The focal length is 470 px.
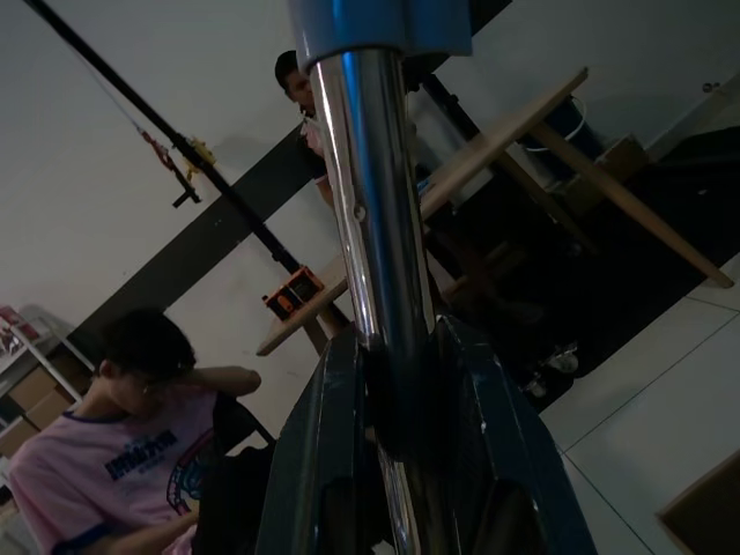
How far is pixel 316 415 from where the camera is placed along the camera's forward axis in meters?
0.07

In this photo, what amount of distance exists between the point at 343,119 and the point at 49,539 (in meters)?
1.19

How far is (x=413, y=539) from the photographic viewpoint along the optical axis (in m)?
0.10

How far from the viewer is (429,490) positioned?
0.10 meters

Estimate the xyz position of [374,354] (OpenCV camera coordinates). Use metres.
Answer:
(-0.001, 0.016, 0.094)

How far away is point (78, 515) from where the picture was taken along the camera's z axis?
3.119 ft

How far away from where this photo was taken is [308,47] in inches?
3.52

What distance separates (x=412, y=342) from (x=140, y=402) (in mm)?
1108

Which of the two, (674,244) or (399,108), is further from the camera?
(674,244)

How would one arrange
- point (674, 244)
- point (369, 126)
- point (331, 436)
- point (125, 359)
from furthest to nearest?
point (674, 244)
point (125, 359)
point (369, 126)
point (331, 436)

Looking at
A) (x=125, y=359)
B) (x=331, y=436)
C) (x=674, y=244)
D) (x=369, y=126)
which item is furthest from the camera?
(x=674, y=244)

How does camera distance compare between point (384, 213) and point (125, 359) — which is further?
point (125, 359)

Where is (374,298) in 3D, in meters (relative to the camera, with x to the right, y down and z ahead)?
(-0.001, 0.005, 0.093)

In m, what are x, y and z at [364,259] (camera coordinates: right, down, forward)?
(-0.002, -0.003, 0.092)

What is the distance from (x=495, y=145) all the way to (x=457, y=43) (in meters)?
1.07

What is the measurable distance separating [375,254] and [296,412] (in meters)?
0.03

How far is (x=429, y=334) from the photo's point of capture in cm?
9.5

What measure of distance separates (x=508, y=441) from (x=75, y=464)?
117.3cm

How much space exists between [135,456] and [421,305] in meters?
1.14

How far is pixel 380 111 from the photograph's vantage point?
8.9 cm

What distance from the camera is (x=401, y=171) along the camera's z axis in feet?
0.30

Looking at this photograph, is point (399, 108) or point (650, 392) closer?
point (399, 108)

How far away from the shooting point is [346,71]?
88mm
